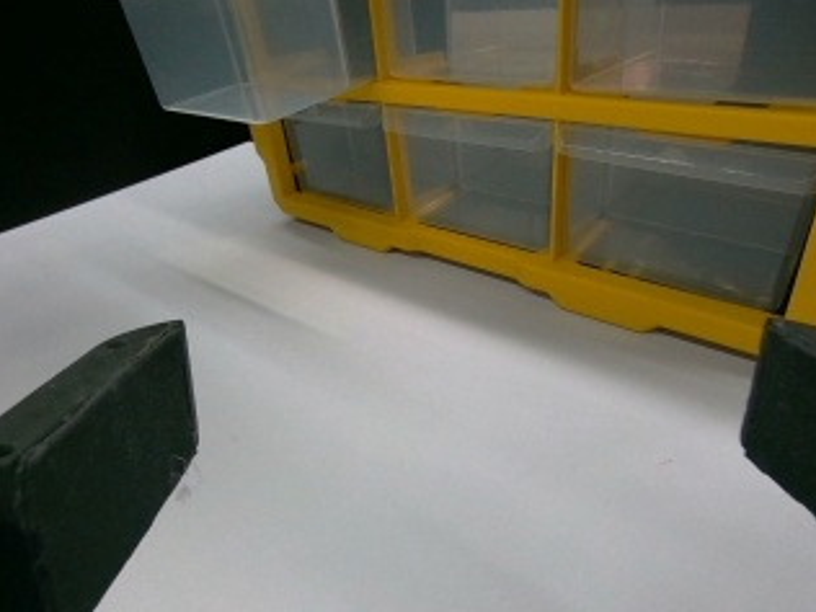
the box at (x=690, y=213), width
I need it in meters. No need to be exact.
0.11 m

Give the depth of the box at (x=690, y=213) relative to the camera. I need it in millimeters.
271 mm

